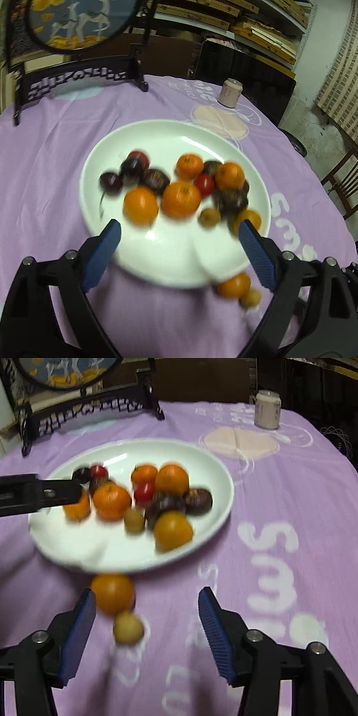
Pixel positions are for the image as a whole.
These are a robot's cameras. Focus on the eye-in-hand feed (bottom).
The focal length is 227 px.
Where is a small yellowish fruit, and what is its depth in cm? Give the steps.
Pixel: (134, 520)
Opposite edges: (134, 508), (134, 535)
Apparent span = 535 - 508 = 27 px
Real span ≈ 2.8 cm
Depth = focal length * real span / apparent span = 227 * 2.8 / 27 = 23.5 cm
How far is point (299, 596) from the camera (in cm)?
17.0
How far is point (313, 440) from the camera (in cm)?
38.0
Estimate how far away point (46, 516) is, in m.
0.273
